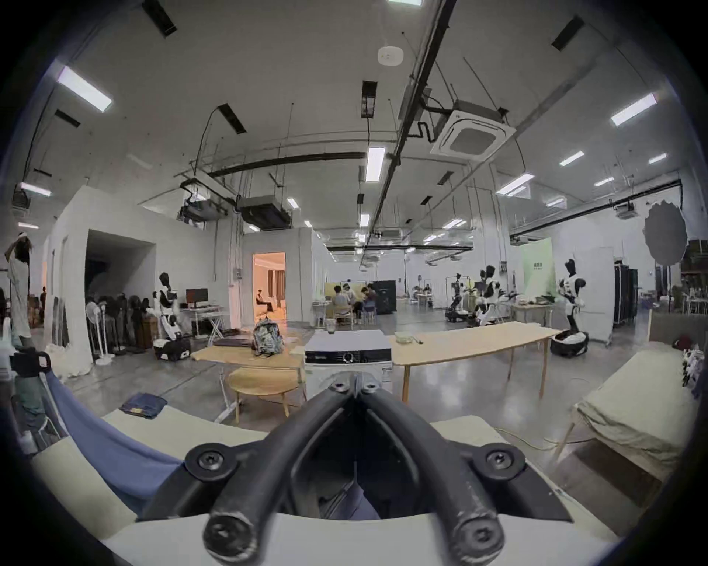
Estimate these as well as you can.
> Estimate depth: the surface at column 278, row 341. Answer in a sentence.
The camera sees the surface at column 278, row 341 at a depth of 154.0 centimeters.
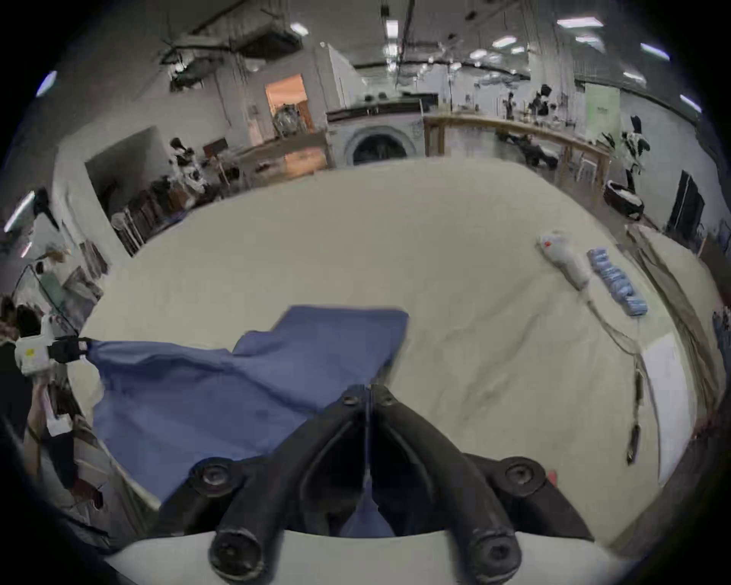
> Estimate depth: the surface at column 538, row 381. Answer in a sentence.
The camera sees the surface at column 538, row 381 at a depth of 17.3 centimeters.
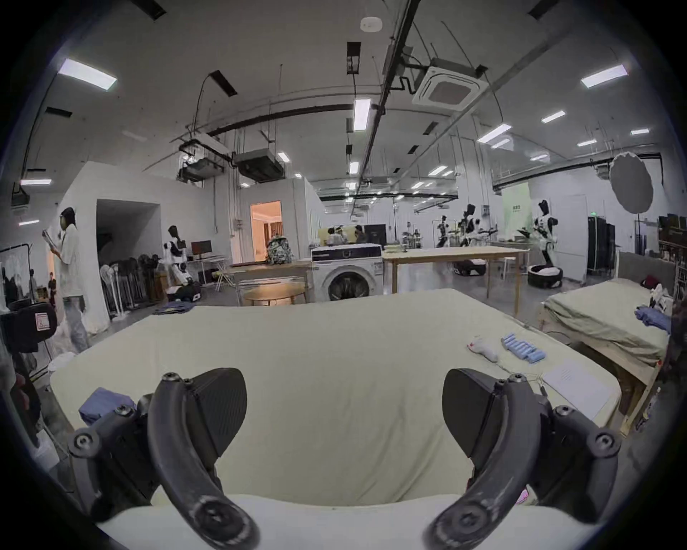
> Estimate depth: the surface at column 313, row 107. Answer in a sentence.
The camera sees the surface at column 313, row 107 at a depth of 325.2 centimeters.
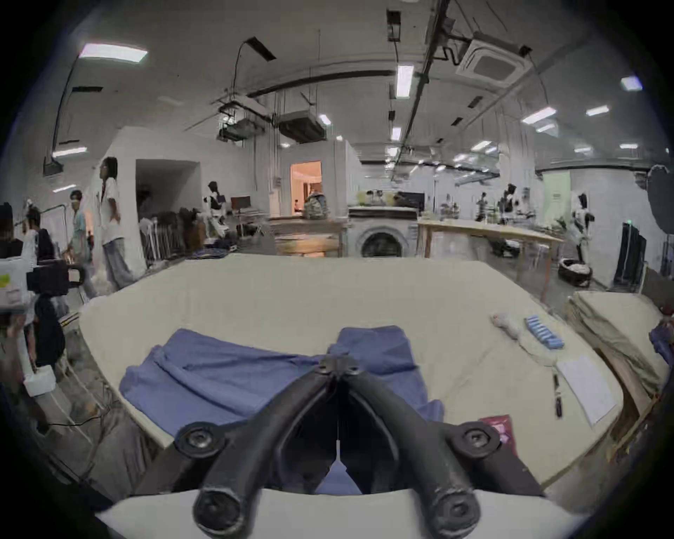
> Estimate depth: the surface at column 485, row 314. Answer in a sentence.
The camera sees the surface at column 485, row 314 at a depth of 51.6 centimeters.
